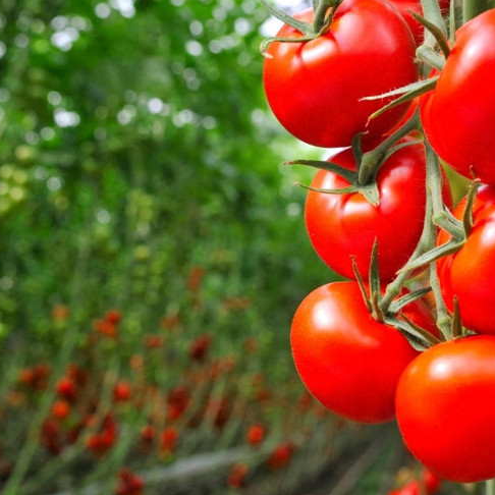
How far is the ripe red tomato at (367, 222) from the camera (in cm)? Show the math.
Edges: (389, 157), (389, 281)
Actual size ≈ 7.7 cm
Apparent size = 281 - 157 = 124 px
Focal length ≈ 620 px
Distance from the camera = focal length * actual size / apparent size = 620 * 7.7 / 124 = 38.5 cm
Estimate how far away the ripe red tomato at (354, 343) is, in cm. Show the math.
Edges: (416, 303), (359, 422)
Actual size ≈ 8.0 cm
Apparent size = sqrt((416 - 359)^2 + (422 - 303)^2) = 132 px
Distance from the camera = focal length * actual size / apparent size = 620 * 8.0 / 132 = 37.6 cm
